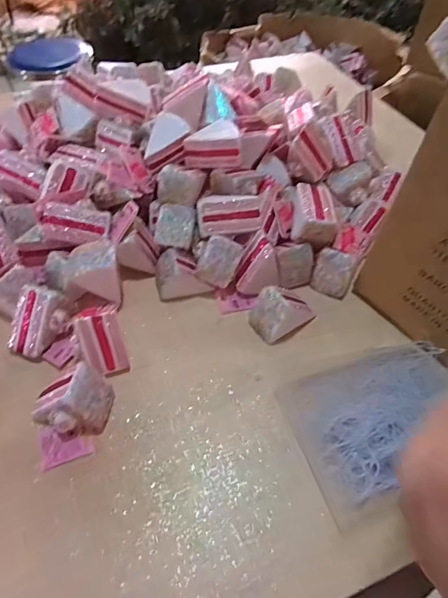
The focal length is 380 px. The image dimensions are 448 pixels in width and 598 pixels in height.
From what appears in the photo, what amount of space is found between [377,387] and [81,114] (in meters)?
0.63

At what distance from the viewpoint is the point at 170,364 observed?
0.54 m

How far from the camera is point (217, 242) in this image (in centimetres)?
53.4

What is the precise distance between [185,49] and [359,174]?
91.31 inches

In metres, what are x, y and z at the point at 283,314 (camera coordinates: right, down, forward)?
(0.077, 0.020, 0.489)

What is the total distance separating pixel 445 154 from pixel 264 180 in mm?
283

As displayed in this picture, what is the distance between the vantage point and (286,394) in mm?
474

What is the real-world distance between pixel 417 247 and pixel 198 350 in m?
0.33

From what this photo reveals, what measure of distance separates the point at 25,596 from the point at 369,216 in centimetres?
75.0

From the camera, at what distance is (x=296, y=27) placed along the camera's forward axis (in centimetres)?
195.2

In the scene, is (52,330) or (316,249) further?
(316,249)

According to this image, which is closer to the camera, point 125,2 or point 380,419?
point 380,419

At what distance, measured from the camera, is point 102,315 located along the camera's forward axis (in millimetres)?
439

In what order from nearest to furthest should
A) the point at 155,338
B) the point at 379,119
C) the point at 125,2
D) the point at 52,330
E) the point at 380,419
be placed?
the point at 380,419 < the point at 52,330 < the point at 155,338 < the point at 379,119 < the point at 125,2

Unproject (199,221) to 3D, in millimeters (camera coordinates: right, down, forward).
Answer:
(-35, -112, 543)

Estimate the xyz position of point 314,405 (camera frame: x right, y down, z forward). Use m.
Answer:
(0.111, 0.131, 0.461)

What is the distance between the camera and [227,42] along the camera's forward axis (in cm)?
163.8

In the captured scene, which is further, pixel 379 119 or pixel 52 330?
pixel 379 119

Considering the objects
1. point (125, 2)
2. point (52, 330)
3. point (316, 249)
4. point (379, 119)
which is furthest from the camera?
point (125, 2)

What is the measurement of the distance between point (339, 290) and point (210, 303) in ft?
0.65

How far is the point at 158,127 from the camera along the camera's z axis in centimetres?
58.3

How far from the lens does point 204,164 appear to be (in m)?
0.60

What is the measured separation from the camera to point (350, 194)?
2.164 ft
